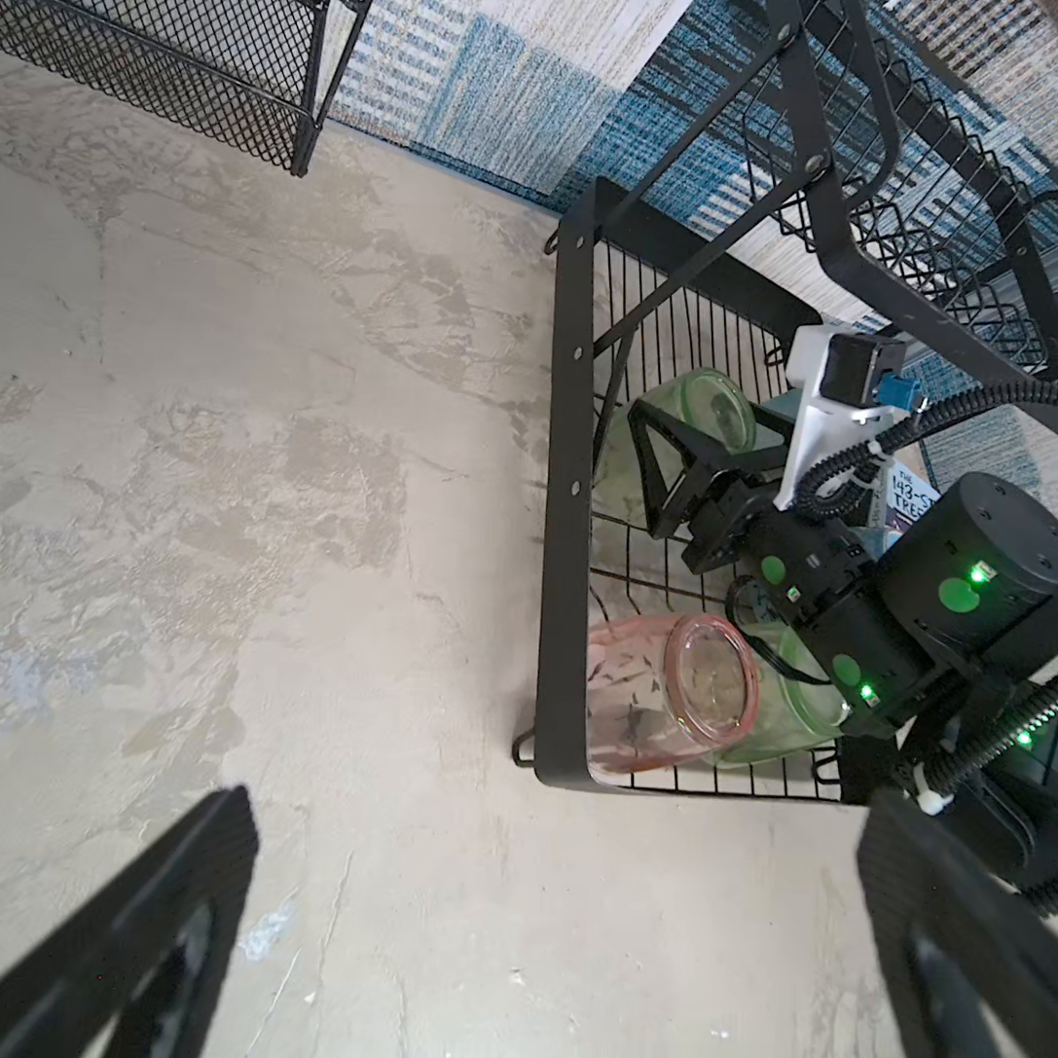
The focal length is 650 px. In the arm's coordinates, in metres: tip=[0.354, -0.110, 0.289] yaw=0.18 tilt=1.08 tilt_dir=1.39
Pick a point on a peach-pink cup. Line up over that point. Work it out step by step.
Peach-pink cup: pixel (630, 700)
Spot straight below the gripper: (230, 836)
Error right in the picture ≈ 0.165 m
Error up in the picture ≈ 0.058 m
Picture right, in the arm's axes = (cos(yaw), sin(yaw)) = (cos(0.18), sin(0.18)) = (0.984, 0.179)
Picture up, in the arm's axes = (-sin(yaw), cos(yaw)) = (-0.179, 0.984)
Move = error right × picture right + error up × picture up = 0.165 × (0.984, 0.179) + 0.058 × (-0.179, 0.984) = (0.152, 0.087) m
Target = tip + move = (0.354, -0.110) + (0.152, 0.087) = (0.506, -0.023) m
Length of the move = √(0.152² + 0.087²) = 0.175 m
Already lined up (within 0.02 m)? 0.175 ≥ 0.02, so no
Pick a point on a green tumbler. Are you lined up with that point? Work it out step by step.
Green tumbler: pixel (781, 711)
Spot straight below the gripper: (230, 836)
Error right in the picture ≈ 0.258 m
Error up in the picture ≈ 0.058 m
Picture right, in the arm's axes = (cos(yaw), sin(yaw)) = (cos(0.18), sin(0.18)) = (0.984, 0.179)
Picture up, in the arm's axes = (-sin(yaw), cos(yaw)) = (-0.179, 0.984)
Move = error right × picture right + error up × picture up = 0.258 × (0.984, 0.179) + 0.058 × (-0.179, 0.984) = (0.243, 0.103) m
Target = tip + move = (0.354, -0.110) + (0.243, 0.103) = (0.597, -0.007) m
Length of the move = √(0.243² + 0.103²) = 0.264 m
Lined up (within 0.02 m)? 0.264 ≥ 0.02, so no
